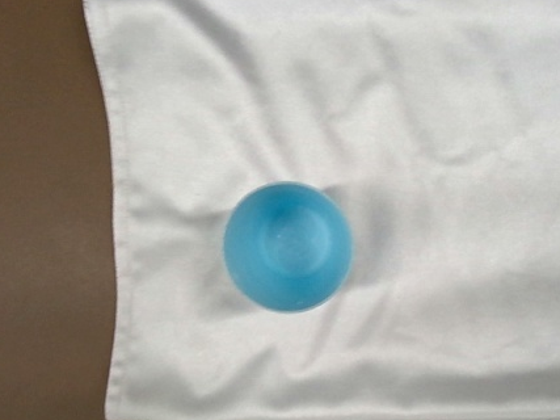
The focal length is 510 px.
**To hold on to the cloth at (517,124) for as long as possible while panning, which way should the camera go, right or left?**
right

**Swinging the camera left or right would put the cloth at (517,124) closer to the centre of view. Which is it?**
right

